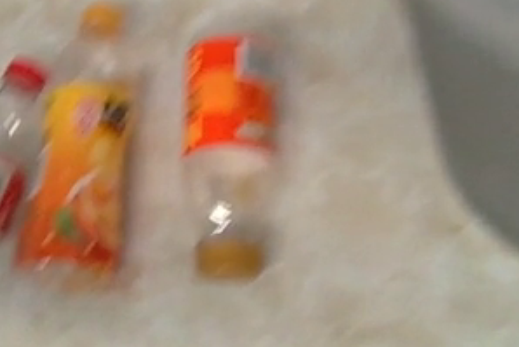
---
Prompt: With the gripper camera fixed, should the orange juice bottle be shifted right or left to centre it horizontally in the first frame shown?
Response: Right

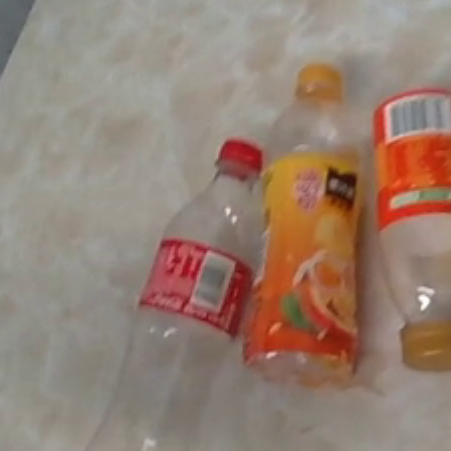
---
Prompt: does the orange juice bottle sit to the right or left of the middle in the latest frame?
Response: Right

